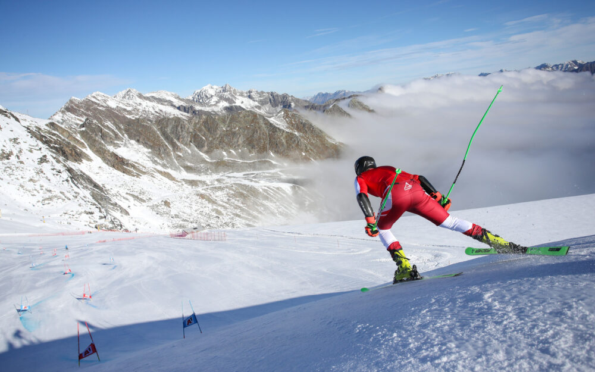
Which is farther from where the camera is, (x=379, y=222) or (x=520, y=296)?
(x=379, y=222)

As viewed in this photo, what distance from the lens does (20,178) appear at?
49469mm

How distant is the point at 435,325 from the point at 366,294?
2.68 metres

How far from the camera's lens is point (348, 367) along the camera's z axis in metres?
2.15

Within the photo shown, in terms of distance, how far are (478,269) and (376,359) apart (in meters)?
3.09

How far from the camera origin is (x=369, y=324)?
116 inches

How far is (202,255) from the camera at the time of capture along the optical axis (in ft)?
61.0

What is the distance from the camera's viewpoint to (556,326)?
1964 millimetres

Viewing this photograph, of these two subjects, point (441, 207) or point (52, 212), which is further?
point (52, 212)

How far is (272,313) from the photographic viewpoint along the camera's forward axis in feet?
19.3

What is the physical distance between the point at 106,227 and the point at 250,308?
44.5 metres

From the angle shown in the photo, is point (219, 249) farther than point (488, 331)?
Yes

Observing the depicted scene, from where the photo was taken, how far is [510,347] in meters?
1.88

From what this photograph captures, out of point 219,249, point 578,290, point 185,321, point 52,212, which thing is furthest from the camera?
point 52,212

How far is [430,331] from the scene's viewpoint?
2352mm

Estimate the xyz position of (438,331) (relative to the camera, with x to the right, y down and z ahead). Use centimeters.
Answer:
(103, 106, 231)

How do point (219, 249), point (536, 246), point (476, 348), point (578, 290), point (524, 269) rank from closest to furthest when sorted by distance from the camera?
point (476, 348) < point (578, 290) < point (524, 269) < point (536, 246) < point (219, 249)

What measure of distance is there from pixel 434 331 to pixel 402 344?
27 cm

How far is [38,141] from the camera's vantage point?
222ft

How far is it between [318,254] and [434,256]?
6.05 m

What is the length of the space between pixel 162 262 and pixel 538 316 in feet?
58.8

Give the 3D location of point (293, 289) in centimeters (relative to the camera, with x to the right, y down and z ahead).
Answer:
(-15, 392, 1204)

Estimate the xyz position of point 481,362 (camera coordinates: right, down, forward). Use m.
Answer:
(1.05, 1.00, 1.80)
